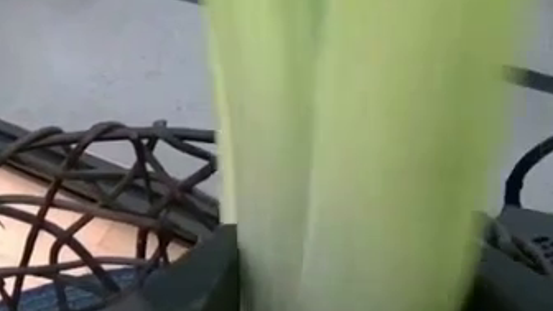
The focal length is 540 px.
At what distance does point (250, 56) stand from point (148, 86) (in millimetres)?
1468

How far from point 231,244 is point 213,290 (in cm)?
1.7

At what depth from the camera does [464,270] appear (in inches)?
3.24

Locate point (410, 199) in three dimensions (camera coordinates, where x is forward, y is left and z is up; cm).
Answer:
(7.8, -2.0, -0.6)

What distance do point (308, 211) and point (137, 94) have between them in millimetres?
1457

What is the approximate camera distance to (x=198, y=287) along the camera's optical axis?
7.6 cm

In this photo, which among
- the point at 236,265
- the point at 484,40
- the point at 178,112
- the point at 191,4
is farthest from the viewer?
the point at 191,4

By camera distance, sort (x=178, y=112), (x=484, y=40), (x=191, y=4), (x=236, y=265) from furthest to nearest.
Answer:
(x=191, y=4) → (x=178, y=112) → (x=236, y=265) → (x=484, y=40)

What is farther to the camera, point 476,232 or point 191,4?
point 191,4

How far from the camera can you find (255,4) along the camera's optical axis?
80mm

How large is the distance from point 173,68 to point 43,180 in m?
1.28

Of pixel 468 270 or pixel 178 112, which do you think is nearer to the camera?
pixel 468 270

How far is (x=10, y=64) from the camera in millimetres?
1578

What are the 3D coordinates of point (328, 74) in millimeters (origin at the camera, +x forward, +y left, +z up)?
(76, -7, 12)

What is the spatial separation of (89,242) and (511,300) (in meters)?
0.24

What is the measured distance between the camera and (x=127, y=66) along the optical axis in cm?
154.9

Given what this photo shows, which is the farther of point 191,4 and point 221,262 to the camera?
point 191,4

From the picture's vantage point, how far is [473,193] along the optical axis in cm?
8.1

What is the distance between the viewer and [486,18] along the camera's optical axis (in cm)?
7.0

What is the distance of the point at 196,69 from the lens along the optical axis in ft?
5.01

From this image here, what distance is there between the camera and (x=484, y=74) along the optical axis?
0.07m

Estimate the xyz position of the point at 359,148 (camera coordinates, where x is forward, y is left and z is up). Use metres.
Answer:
(0.077, -0.012, 0.001)

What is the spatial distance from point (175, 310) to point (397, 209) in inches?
1.35
